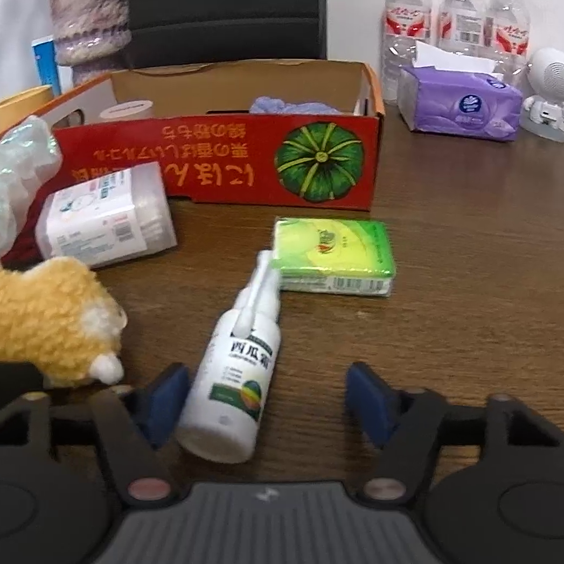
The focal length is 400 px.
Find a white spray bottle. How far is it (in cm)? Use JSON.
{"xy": [236, 373], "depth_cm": 14.1}
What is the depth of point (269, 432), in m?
0.153
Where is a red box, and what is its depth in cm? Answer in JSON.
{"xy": [215, 163], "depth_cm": 26.8}
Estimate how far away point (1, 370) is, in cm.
11.9
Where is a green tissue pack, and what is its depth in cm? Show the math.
Pixel: (333, 255)
Edges: (275, 254), (393, 259)
Span in pixels = √((393 − 275)² + (259 − 254)²) = 118 px
Real span ≈ 6.2 cm
Depth = focal length × real span ÷ span in pixels = 400 × 6.2 ÷ 118 = 21.0 cm
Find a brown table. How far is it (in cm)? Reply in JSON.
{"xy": [511, 298], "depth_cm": 20.4}
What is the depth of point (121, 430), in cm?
7.4
